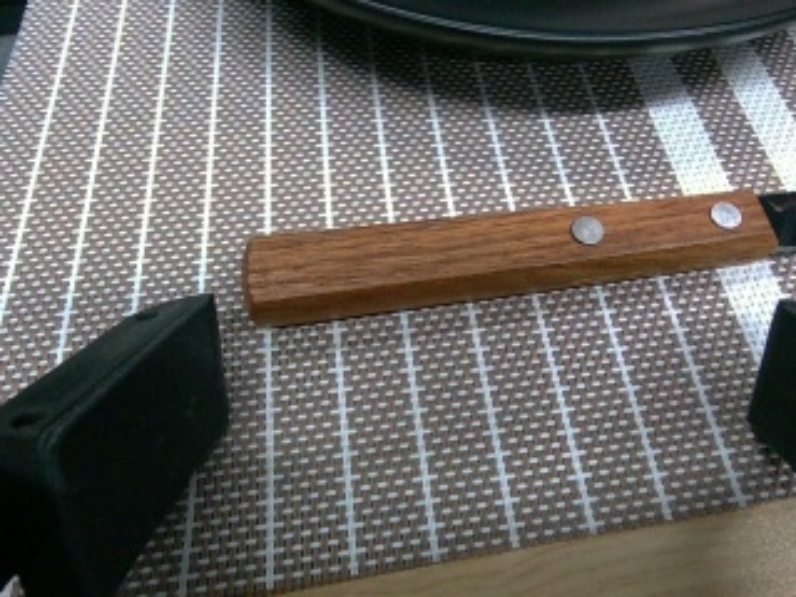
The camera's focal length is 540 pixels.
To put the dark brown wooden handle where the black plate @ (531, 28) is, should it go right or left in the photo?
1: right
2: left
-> 1
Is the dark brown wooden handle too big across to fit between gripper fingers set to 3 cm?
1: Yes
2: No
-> 2
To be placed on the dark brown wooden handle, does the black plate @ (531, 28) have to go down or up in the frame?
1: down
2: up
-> 1
